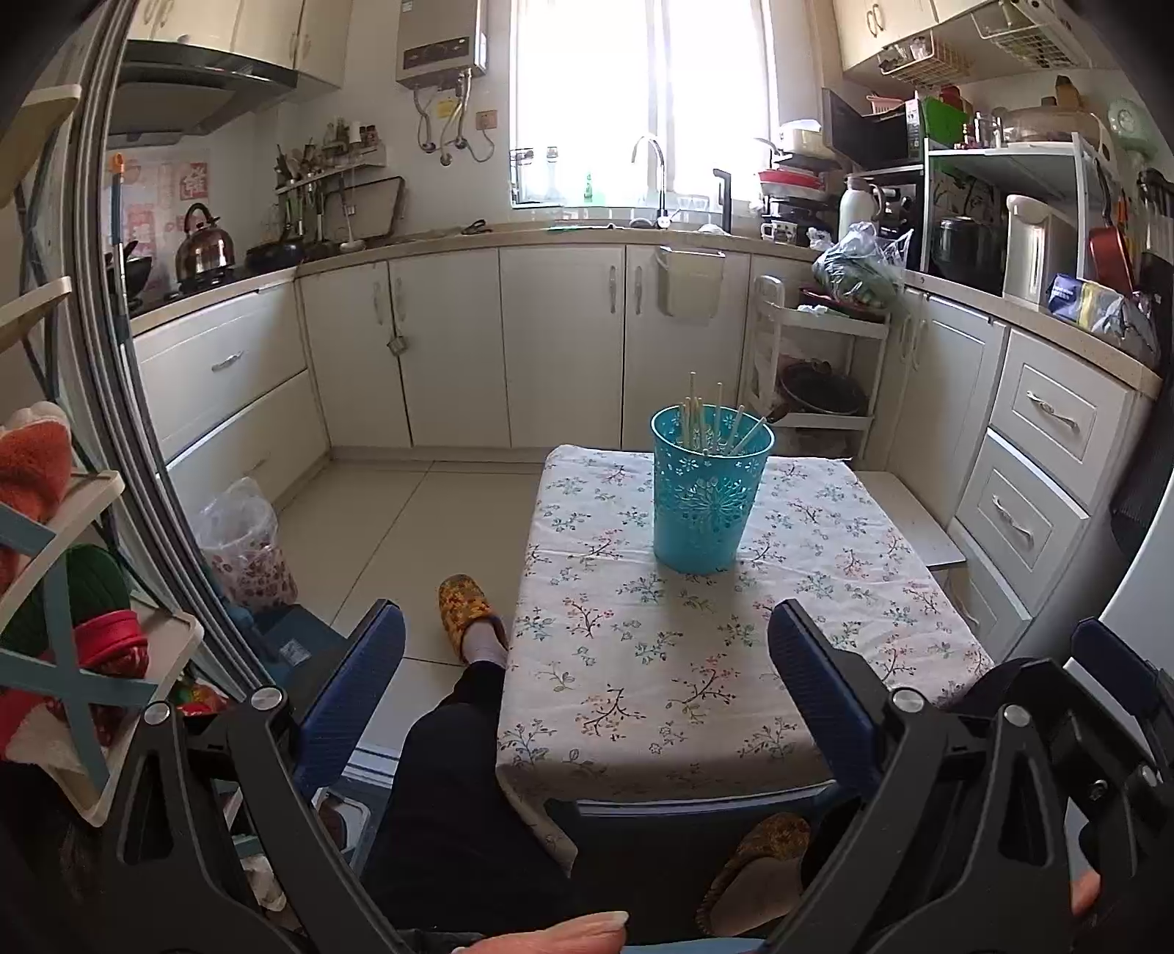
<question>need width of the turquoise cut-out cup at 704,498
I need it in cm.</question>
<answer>About 11 cm, judging by the image.</answer>
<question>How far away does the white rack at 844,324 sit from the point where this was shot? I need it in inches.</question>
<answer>Close to 38 in.</answer>
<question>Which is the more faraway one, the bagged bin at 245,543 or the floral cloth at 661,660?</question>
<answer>The bagged bin is more distant.</answer>
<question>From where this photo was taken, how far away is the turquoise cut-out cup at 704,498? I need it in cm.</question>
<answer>About 43 cm from the camera.</answer>
